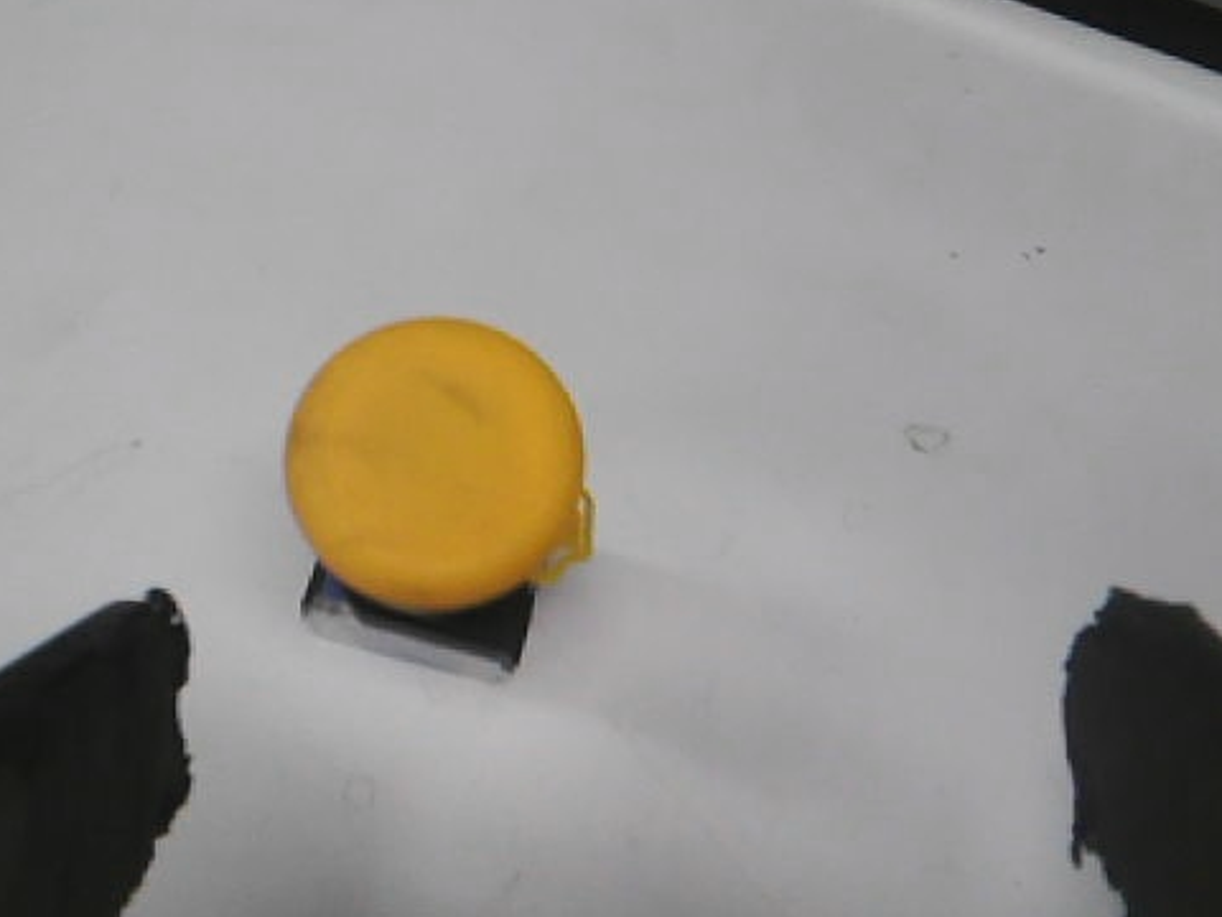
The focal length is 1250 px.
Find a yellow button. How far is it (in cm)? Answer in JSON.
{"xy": [439, 497], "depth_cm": 15.7}
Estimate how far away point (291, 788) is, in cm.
20.9
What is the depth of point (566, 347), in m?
0.248
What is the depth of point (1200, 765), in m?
0.086
